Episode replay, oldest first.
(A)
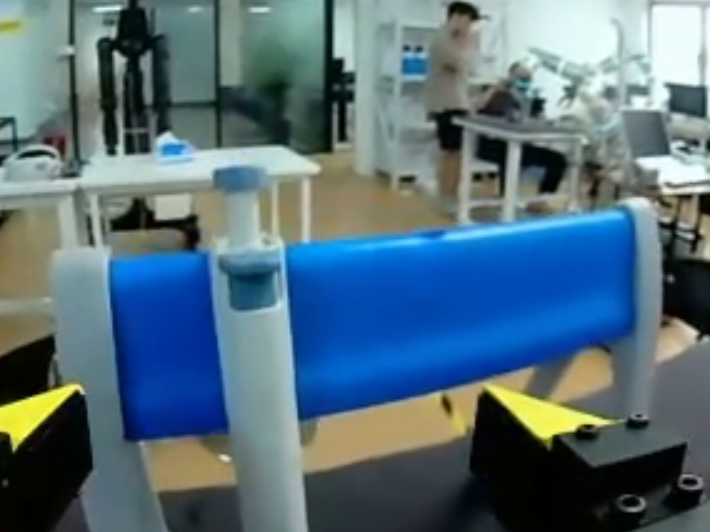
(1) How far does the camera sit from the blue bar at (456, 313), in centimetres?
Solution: Somewhere near 23 cm.
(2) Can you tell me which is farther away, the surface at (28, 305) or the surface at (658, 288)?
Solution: Probably the surface at (28, 305).
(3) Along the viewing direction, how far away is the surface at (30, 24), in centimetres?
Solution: I'd estimate 445 cm.
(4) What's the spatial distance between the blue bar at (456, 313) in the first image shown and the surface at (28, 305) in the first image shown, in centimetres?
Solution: Somewhere around 210 cm.
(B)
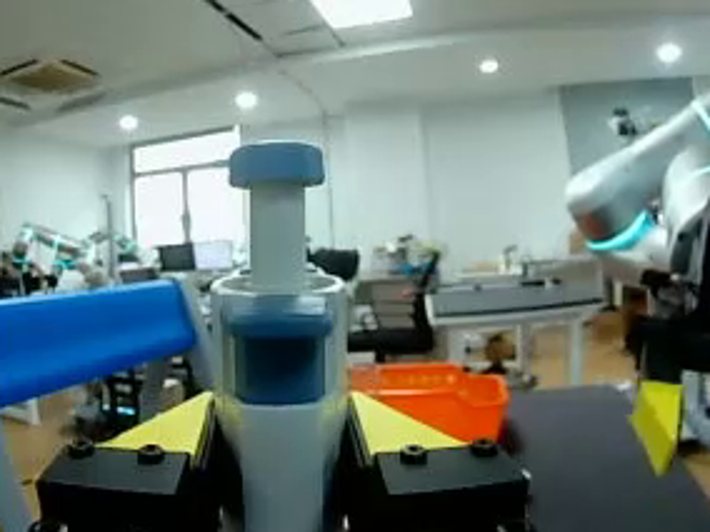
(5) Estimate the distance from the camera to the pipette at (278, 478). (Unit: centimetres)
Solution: Maybe 10 cm.
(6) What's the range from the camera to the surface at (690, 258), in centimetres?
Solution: Roughly 31 cm from the viewpoint.
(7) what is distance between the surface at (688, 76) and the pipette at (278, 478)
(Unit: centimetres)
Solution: roughly 651 cm
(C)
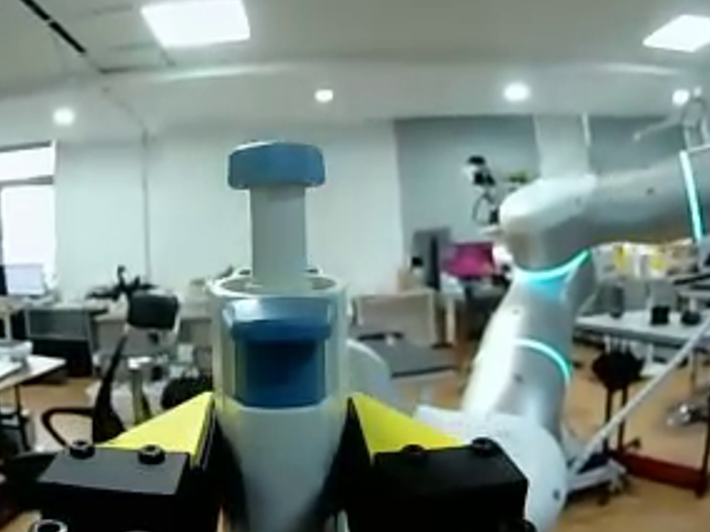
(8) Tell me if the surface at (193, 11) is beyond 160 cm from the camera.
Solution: Yes
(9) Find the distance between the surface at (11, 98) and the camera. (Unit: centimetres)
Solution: 335 cm.
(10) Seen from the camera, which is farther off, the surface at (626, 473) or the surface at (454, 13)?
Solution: Looks like the surface at (454, 13).
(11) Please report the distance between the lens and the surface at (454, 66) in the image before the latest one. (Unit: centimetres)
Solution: 452 cm, roughly.
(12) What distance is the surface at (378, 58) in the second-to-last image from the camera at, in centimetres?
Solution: Somewhere near 423 cm.
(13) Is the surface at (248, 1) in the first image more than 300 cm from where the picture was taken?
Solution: Yes
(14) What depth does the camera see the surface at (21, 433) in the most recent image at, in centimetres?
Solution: That's 215 cm.
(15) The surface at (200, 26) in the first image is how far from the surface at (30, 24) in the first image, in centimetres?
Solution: Around 191 cm.
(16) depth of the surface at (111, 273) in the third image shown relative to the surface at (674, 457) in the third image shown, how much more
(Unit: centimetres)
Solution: Close to 262 cm.
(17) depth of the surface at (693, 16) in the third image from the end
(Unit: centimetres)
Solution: Its depth is about 454 cm.
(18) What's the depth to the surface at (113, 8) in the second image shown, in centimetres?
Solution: Its depth is about 284 cm.
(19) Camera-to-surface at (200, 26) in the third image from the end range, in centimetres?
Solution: Roughly 510 cm from the viewpoint.
